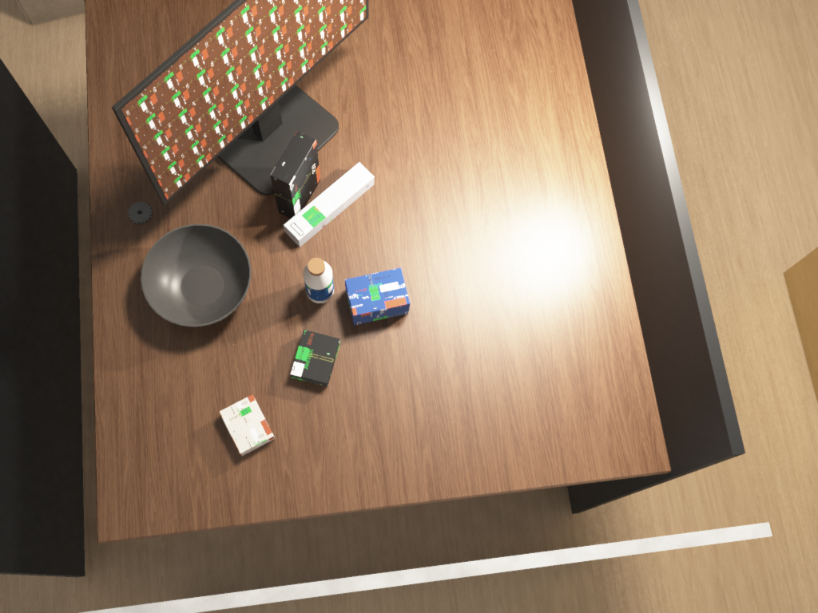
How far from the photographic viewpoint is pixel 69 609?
2.275m

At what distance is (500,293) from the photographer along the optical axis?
1710 millimetres

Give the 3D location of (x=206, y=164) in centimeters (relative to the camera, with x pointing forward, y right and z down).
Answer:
(162.6, -36.7, -25.7)

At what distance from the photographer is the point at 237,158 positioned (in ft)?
5.770

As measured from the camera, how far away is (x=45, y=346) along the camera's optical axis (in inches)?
85.89

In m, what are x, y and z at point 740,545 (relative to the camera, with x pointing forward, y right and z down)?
(2.401, 0.886, 0.640)

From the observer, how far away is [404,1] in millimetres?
1898

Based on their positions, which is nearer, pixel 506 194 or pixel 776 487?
pixel 506 194

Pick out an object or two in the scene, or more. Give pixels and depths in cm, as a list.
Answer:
- gear (138, 209): 171.8 cm

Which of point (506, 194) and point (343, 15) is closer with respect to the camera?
point (343, 15)

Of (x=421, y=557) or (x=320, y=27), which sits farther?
(x=421, y=557)

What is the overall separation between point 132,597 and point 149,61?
1339mm

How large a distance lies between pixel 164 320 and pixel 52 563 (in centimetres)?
78.9

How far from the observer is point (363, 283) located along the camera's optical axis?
163.9cm

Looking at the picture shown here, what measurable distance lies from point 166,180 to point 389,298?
0.441m

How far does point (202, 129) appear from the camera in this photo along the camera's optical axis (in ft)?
5.006

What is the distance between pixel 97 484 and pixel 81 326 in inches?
40.62

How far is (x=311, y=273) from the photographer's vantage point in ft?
5.138
